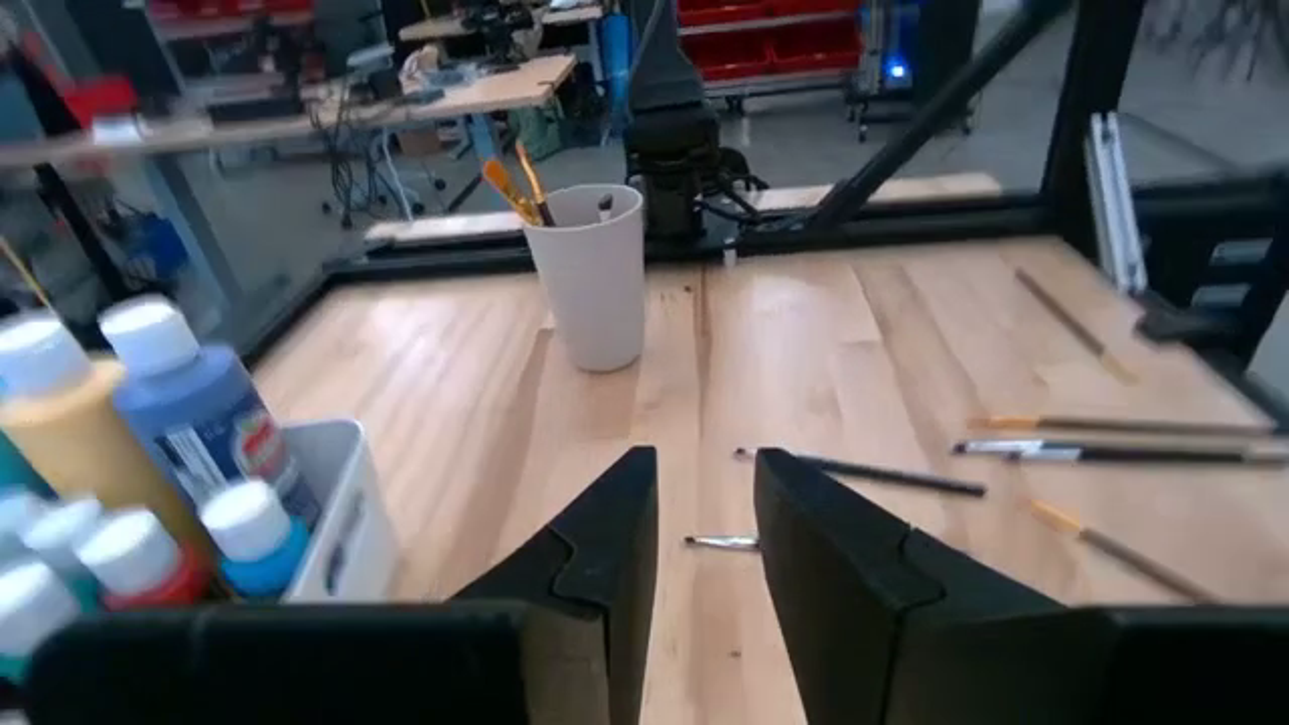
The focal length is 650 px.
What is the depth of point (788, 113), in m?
4.29
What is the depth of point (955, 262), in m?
0.58
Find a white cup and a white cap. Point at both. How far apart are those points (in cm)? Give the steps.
White cup: pixel (589, 250), depth ≈ 42.5 cm
White cap: pixel (244, 514), depth ≈ 25.6 cm
Offset in the image plane ≈ 18.1 cm
Depth offset = 42.5 - 25.6 = 16.9 cm
Total distance = √(offset in the image plane² + depth offset²) = √(18.1² + 16.9²) = 24.8 cm
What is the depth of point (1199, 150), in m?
2.96
